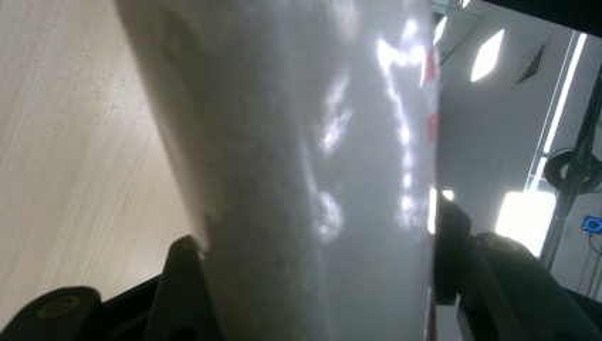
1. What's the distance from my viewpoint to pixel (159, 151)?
0.321 metres
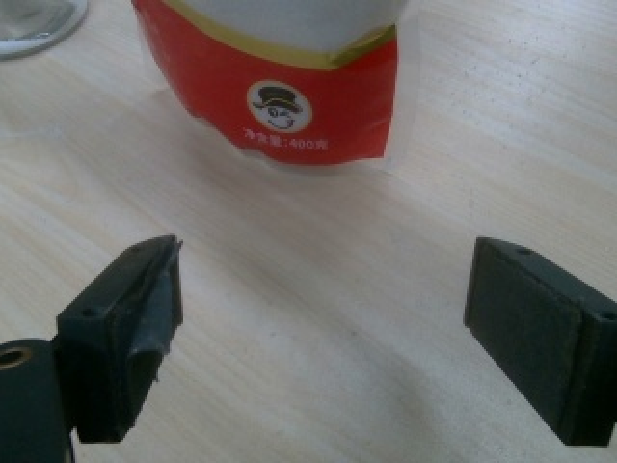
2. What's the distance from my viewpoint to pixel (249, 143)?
0.159 metres
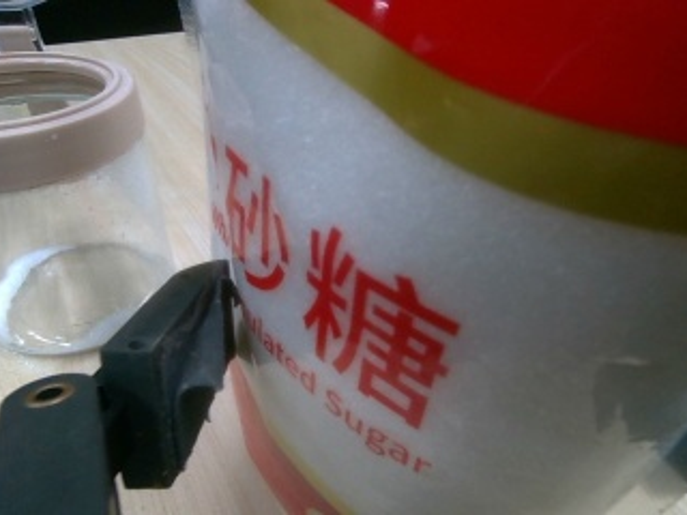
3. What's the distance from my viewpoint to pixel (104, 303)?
0.177 metres
